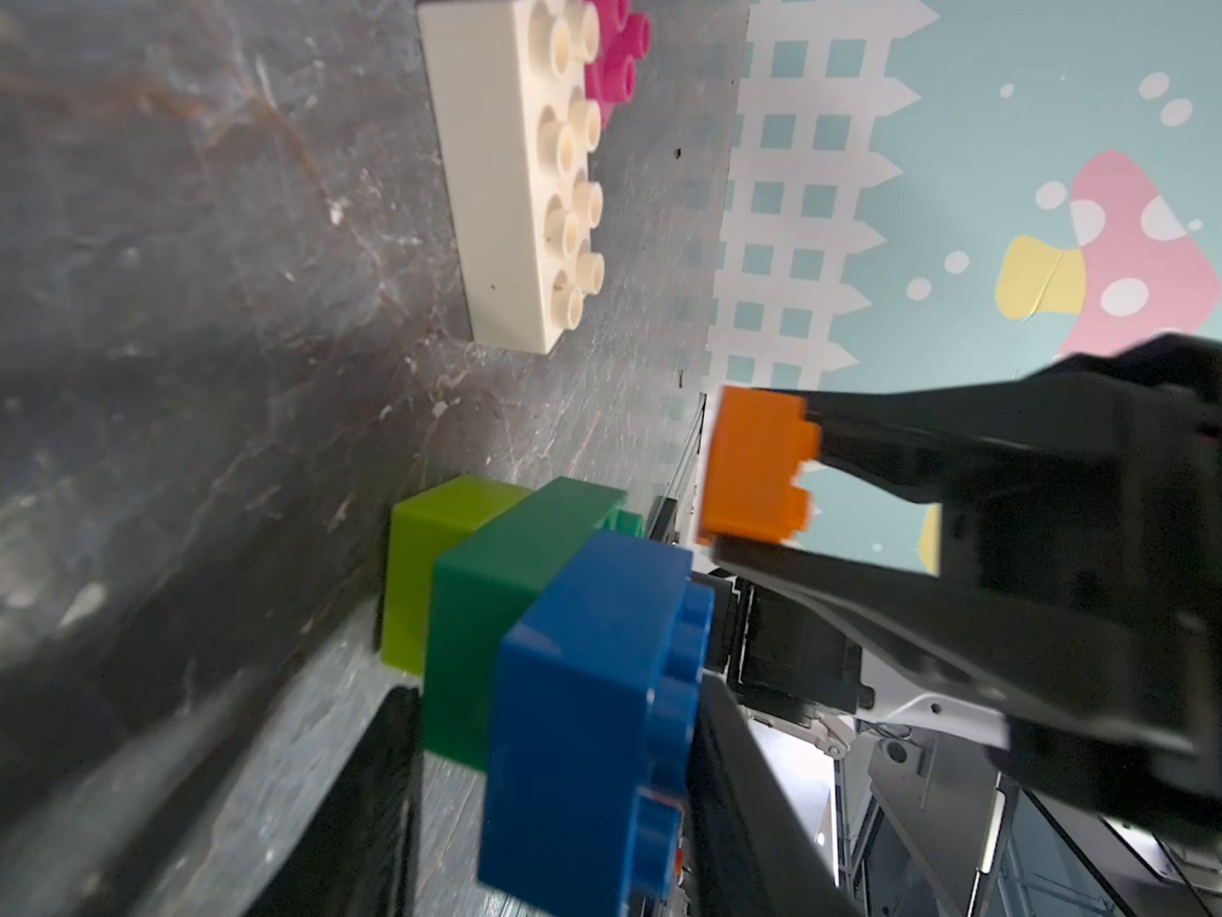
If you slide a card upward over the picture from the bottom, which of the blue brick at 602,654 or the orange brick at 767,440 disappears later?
The orange brick.
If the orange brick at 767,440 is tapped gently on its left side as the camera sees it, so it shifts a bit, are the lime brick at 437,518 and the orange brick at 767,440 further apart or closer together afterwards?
Further apart.
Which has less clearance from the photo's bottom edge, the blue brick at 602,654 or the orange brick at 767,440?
The blue brick.
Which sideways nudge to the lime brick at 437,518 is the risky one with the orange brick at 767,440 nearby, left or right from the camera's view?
Right.
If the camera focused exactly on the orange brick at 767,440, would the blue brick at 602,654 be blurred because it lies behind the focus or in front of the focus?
In front of the focus.
